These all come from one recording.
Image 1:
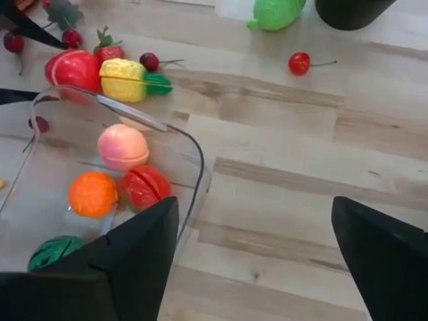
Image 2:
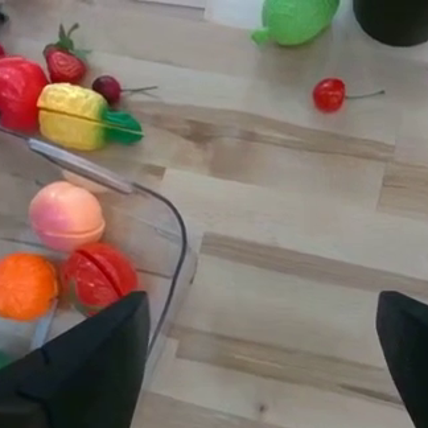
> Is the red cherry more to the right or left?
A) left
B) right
B
